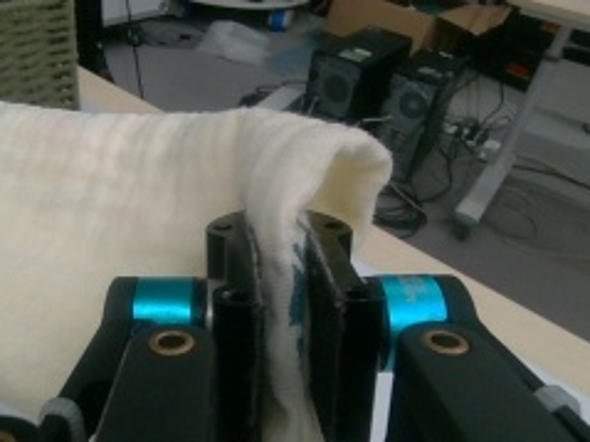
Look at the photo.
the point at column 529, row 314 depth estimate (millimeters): 402
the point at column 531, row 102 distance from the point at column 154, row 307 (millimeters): 1817
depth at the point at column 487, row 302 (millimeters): 401
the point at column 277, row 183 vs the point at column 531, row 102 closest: point at column 277, row 183
